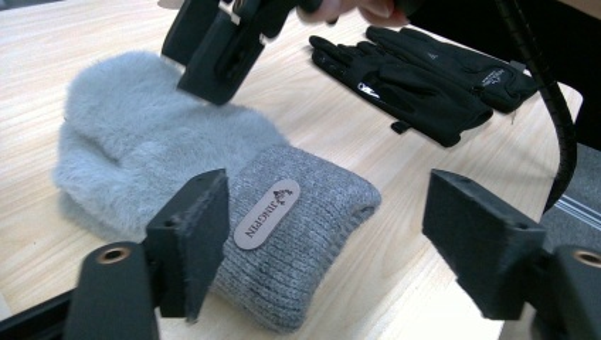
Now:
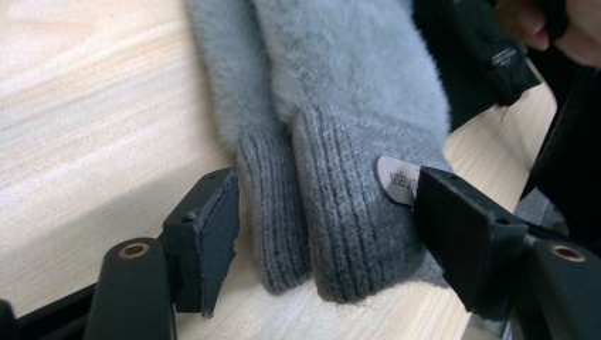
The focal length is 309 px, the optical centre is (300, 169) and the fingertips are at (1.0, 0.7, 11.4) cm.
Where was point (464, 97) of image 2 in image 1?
[457, 114]
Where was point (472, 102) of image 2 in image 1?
[466, 116]
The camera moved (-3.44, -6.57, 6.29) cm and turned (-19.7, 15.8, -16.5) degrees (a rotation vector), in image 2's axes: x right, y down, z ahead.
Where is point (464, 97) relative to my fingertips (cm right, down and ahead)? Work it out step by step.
In image 1: (457, 114)
Lens distortion: small
Without the rotation = (457, 114) rotated by (19.7, -15.8, 16.5) degrees = (395, 43)
Disparity in x = 395 - 464 = -69 px
Pixels from centre = 395 - 300 = 95 px
Depth = (focal length × move right - pixels from centre × move ahead) / disparity = (309 × (-3.44) - 95 × 6.29) / (-69) = (-1062.96 - 597.55) / (-69) = -1660.51 / (-69) = 24.1 cm
Right of the camera = (x - centre x) × depth / focal length = (464 - 300) × 24.1 / 309 = 12.8 cm
Down from the camera = (y - centre y) × depth / focal length = (97 - 169) × 24.1 / 309 = -5.6 cm
Offset = (right, down, depth) - fingertips = (12.8, -5.6, 24.1) - (1.0, 0.7, 11.4) = (11.8, -6.3, 12.7) cm
Is that point where the fingertips would close? no
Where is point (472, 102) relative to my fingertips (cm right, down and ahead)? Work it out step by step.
In image 1: (466, 116)
Lens distortion: small
Without the rotation = (466, 116) rotated by (19.7, -15.8, 16.5) degrees = (401, 49)
Disparity in x = 401 - 472 = -71 px
Pixels from centre = 401 - 300 = 101 px
Depth = (focal length × move right - pixels from centre × move ahead) / disparity = (309 × (-3.44) - 101 × 6.29) / (-71) = (-1062.96 - 635.29) / (-71) = -1698.25 / (-71) = 23.9 cm
Right of the camera ≈ 13.4 cm
Down from the camera ≈ -5.3 cm
Offset = (right, down, depth) - fingertips = (13.4, -5.3, 23.9) - (1.0, 0.7, 11.4) = (12.4, -6.0, 12.5) cm
Is that point where the fingertips would close? no
